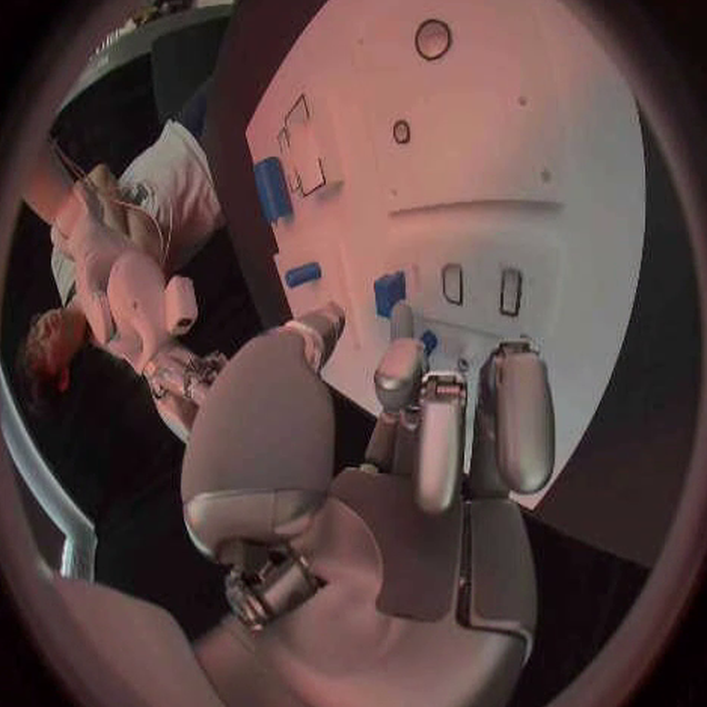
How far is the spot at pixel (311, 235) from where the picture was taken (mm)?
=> 203 mm
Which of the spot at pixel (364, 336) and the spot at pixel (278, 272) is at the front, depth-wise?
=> the spot at pixel (364, 336)
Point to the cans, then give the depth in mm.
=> can't see any cans
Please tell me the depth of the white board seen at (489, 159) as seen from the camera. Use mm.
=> 76 mm
